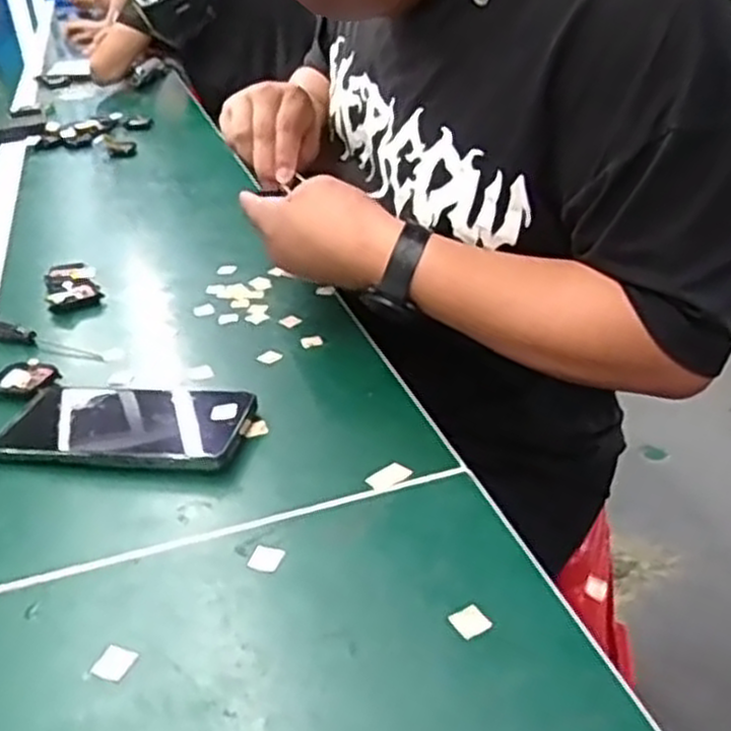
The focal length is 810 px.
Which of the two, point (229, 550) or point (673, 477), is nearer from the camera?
point (229, 550)

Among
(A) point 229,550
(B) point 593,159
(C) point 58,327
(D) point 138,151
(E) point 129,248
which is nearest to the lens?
(A) point 229,550

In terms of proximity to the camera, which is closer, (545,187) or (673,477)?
(545,187)

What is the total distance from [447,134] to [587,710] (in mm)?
425

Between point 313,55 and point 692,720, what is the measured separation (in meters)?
1.012

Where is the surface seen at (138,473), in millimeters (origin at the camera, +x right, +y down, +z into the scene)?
(-141, 67, 501)

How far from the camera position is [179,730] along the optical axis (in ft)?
1.151

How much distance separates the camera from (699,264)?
21.80 inches

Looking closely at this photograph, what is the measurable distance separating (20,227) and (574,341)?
0.649m

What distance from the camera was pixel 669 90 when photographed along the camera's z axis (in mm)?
510

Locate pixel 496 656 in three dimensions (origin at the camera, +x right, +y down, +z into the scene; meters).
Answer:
(0.061, 0.134, 0.376)

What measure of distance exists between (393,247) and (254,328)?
0.160m

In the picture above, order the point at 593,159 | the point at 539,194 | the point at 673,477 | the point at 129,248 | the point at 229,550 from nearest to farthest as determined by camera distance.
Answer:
the point at 229,550 < the point at 593,159 < the point at 539,194 < the point at 129,248 < the point at 673,477

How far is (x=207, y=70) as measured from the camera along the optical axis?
166.9cm

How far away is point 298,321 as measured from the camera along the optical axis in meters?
0.686

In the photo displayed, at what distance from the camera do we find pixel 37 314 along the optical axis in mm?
718

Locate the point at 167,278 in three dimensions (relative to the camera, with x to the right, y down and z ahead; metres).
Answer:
(-0.192, -0.084, 0.776)

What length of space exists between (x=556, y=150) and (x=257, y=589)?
1.188 ft

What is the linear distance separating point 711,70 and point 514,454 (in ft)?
1.185

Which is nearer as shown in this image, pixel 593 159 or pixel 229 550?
pixel 229 550

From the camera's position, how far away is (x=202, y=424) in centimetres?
52.5

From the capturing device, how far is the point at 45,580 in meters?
0.431

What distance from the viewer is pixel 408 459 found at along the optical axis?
0.502 meters
